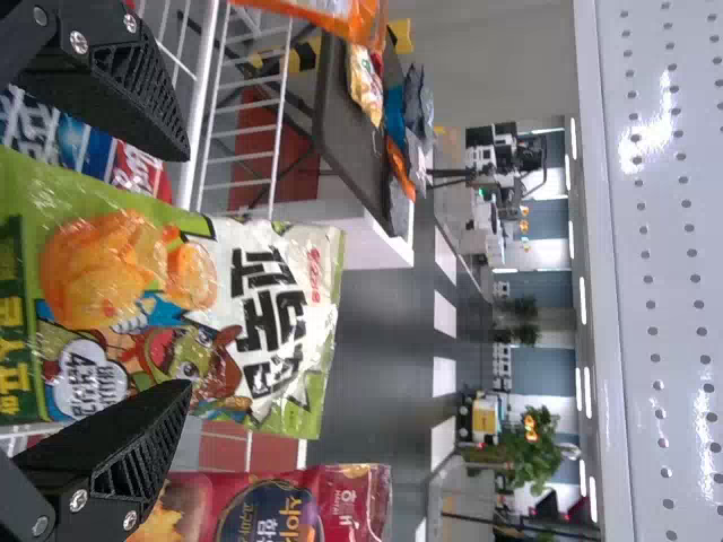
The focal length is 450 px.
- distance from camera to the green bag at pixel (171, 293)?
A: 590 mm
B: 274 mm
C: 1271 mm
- B
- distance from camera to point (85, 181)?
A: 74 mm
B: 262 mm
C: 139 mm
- B
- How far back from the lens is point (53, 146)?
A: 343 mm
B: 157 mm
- A
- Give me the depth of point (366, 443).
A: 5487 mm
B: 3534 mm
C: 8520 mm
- B
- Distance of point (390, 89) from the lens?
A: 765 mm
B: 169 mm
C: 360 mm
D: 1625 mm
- D
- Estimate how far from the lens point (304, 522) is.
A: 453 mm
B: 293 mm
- B
